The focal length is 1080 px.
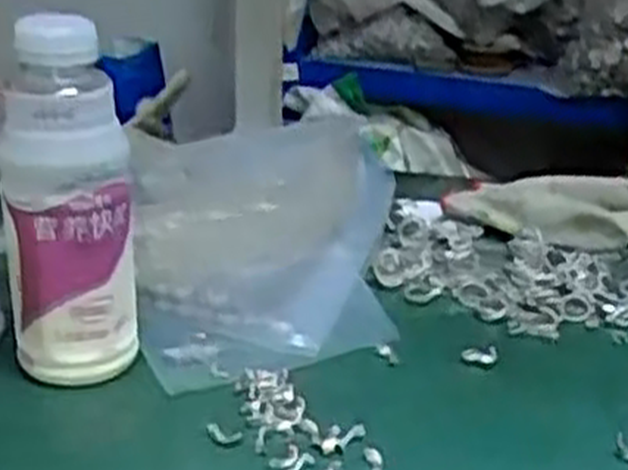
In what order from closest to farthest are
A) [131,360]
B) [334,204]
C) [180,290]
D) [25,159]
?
[25,159] < [131,360] < [180,290] < [334,204]

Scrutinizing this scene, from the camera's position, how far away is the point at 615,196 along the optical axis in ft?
2.701

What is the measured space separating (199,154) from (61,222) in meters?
0.282

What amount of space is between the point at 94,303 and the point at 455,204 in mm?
333

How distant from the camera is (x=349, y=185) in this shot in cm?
78.8

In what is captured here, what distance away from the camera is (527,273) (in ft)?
2.432

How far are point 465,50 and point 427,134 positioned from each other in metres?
0.175

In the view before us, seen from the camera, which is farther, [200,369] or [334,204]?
[334,204]

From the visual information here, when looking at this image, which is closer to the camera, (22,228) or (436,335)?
(22,228)

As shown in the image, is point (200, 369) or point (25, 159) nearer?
point (25, 159)

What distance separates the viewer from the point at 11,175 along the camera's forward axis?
55.3 cm

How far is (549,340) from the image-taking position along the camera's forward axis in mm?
672

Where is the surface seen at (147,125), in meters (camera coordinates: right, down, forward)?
(-0.138, -0.091, 0.910)

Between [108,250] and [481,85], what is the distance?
1.608 meters

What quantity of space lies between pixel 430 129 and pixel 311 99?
25.8 cm

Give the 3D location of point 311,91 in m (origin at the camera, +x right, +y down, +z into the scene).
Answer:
(-0.005, -0.265, 2.012)

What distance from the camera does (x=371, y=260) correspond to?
2.399 ft

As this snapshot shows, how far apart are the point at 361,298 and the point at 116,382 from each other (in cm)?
17.2

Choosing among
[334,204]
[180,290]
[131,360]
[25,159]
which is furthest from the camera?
[334,204]

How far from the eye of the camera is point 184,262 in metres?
0.707

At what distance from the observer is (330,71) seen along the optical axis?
2056 millimetres

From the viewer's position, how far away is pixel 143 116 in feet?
2.960

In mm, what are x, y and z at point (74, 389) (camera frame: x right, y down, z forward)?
(-134, 87, 607)
